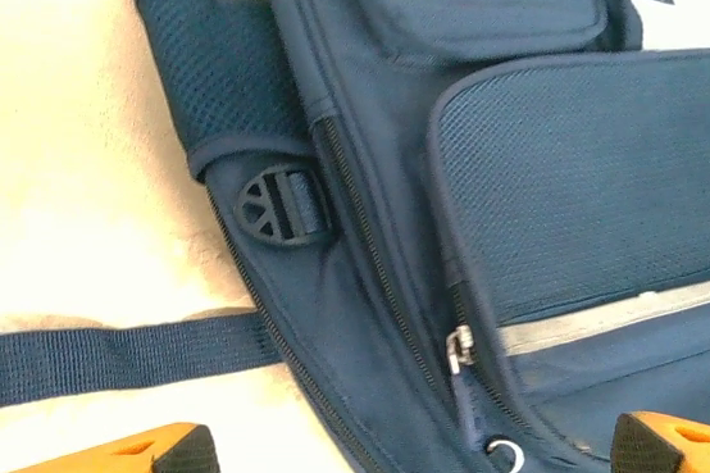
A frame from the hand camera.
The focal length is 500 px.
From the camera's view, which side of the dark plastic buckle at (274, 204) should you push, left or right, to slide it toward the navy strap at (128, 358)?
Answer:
right
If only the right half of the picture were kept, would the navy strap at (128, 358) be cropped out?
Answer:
yes
